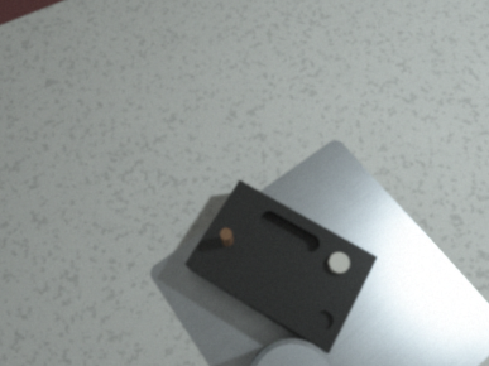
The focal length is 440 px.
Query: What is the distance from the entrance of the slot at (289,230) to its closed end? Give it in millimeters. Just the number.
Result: 14
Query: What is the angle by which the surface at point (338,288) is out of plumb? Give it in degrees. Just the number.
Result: 90
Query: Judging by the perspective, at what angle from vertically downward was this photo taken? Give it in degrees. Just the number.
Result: 21
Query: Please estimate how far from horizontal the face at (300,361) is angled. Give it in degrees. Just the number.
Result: 0
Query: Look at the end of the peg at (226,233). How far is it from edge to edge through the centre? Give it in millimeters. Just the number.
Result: 11
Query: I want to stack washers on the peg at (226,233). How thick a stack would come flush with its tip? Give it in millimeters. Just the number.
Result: 29
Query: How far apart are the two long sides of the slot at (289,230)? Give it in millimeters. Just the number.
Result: 18
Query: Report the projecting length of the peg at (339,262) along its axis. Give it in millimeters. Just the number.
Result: 7
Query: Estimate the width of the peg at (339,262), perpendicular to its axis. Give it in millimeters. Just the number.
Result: 20
